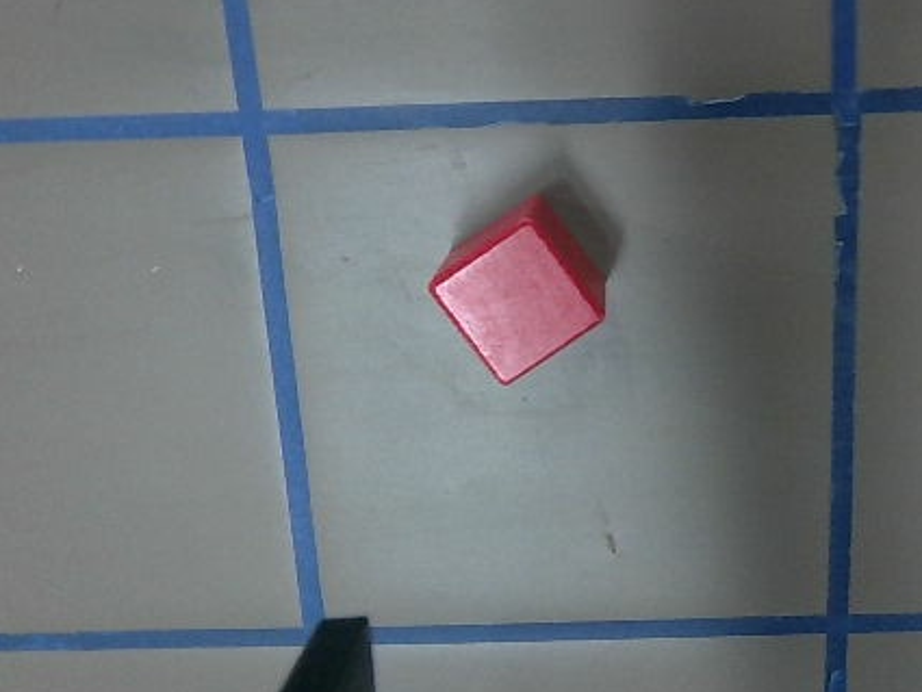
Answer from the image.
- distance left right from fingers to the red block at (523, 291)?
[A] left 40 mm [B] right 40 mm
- [A]
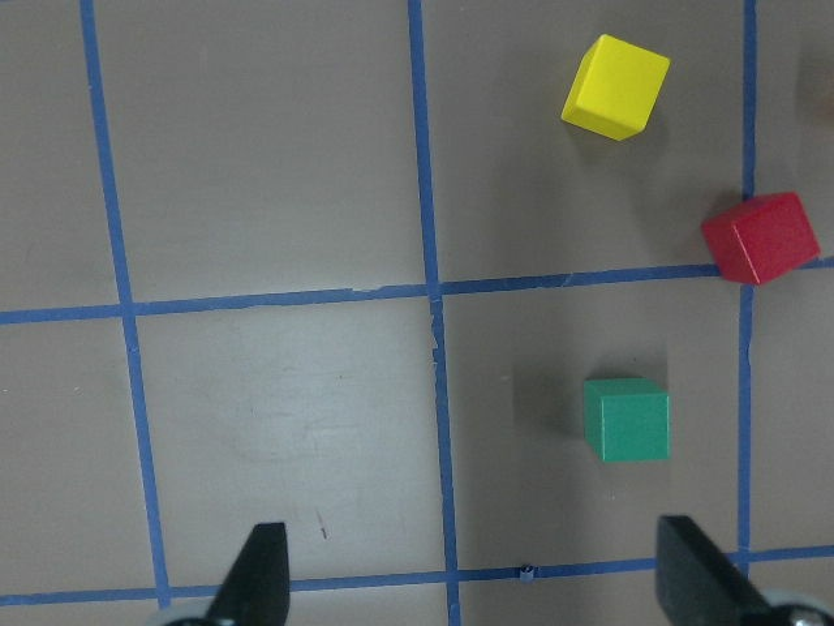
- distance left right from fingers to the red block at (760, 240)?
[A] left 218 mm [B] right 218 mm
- [B]
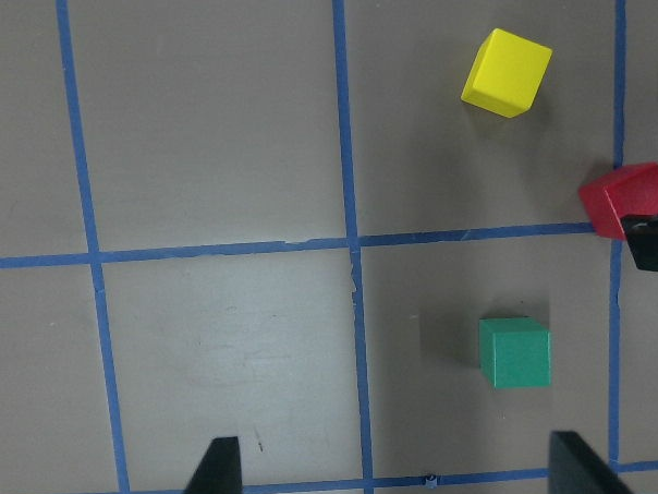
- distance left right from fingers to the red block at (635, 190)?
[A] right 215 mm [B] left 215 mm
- [A]
